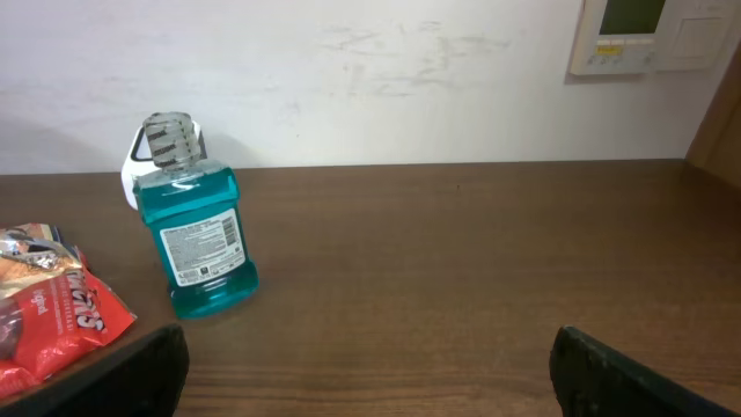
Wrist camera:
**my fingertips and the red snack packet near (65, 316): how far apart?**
31.4cm.

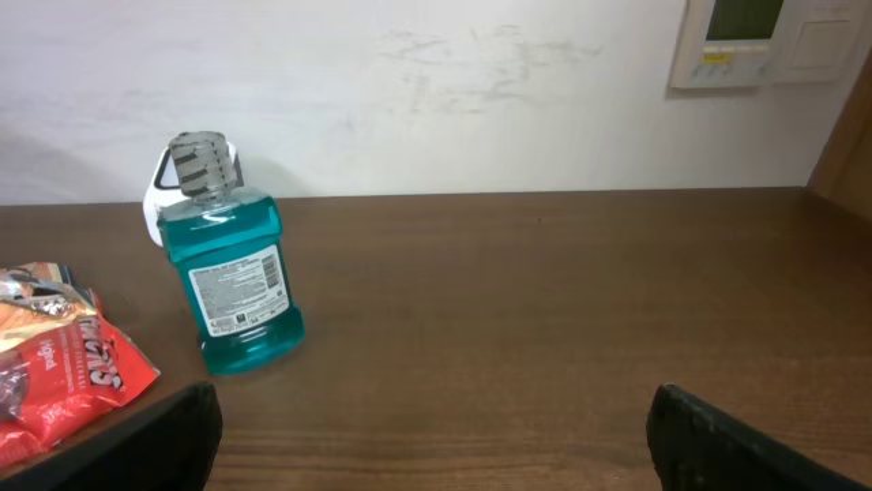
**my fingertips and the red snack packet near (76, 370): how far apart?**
31.6cm.

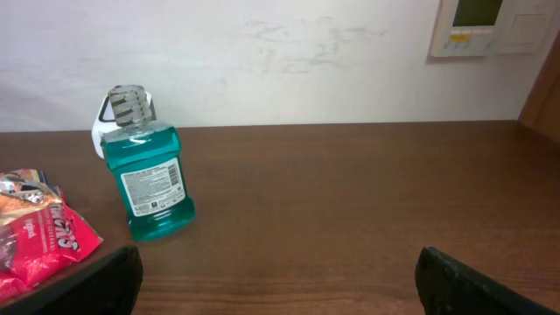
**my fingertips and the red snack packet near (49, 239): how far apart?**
31.4cm.

